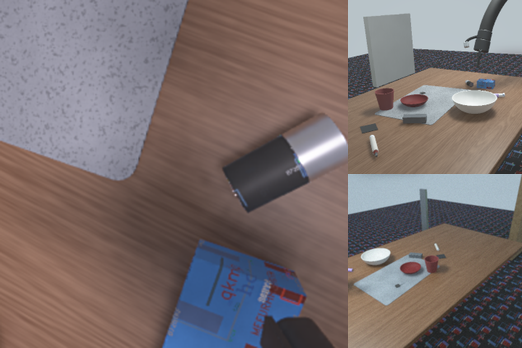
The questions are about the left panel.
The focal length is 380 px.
The range from the camera to the battery located at (287, 161) is 18.1 centimeters.
From the look of it, the box located at (221, 342) is 17.8 centimeters from the camera.
Looking through the camera, the spot at pixel (343, 107) is about 20.2 centimeters away.
Given the spot at pixel (46, 37) and the spot at pixel (249, 187), the farther one from the lens is the spot at pixel (46, 37).
From the viewpoint of this photo, the spot at pixel (201, 240) is 21.1 centimeters away.
